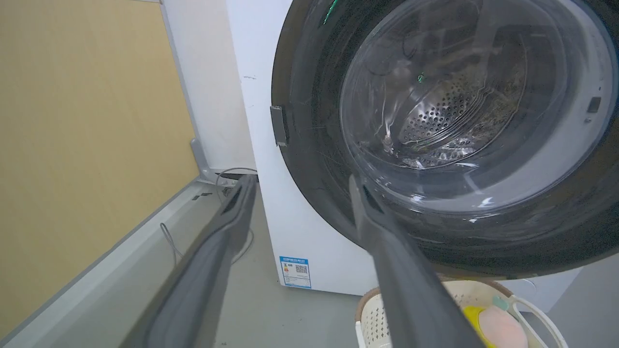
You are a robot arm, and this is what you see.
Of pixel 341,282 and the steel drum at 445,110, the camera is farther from pixel 341,282.
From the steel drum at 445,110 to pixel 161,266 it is 88.3 cm.
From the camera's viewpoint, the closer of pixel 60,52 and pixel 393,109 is pixel 393,109.
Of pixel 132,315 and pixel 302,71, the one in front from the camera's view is pixel 302,71.
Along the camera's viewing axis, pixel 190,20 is 83.9 cm out.
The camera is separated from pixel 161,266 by 74.6 cm.
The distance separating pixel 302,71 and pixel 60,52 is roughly 66.5 cm.
